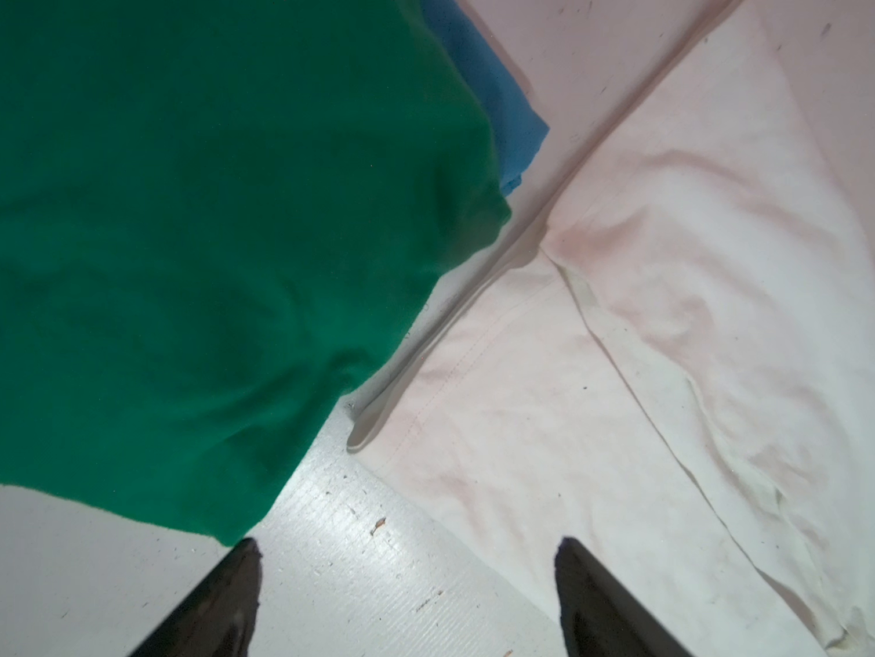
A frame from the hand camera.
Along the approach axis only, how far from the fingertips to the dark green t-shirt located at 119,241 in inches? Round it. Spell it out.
two inches
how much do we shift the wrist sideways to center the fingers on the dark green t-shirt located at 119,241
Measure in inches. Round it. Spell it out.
left by three inches
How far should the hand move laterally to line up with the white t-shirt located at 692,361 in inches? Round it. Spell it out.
right by six inches
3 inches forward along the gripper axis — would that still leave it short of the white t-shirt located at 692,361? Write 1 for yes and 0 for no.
1
